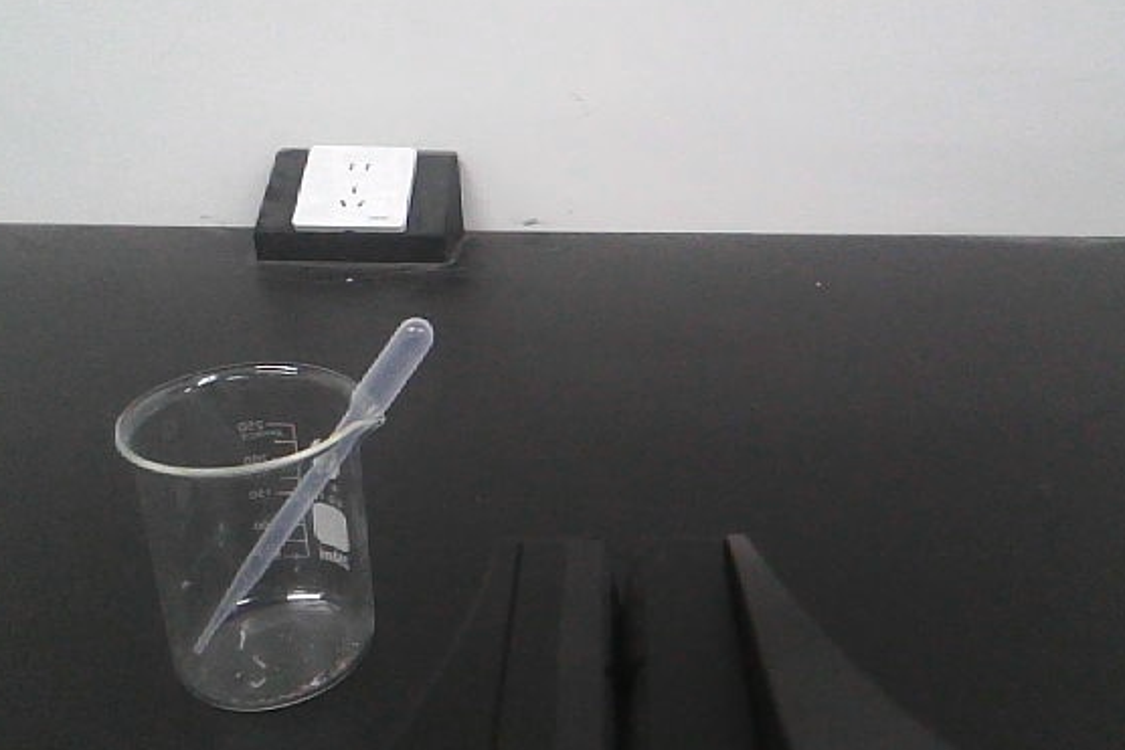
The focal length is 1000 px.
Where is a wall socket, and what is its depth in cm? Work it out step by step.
Location: (359, 186)
Endpoints: (299, 187), (410, 190)
Span in pixels = sqrt((410 - 299)**2 + (190 - 187)**2) = 111 px
True span ~ 8.5 cm
Distance from the camera = focal length * true span / span in pixels = 1000 * 8.5 / 111 = 76.6 cm
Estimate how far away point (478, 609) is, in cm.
10.0
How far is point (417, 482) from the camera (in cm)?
46.1
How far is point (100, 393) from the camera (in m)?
0.539
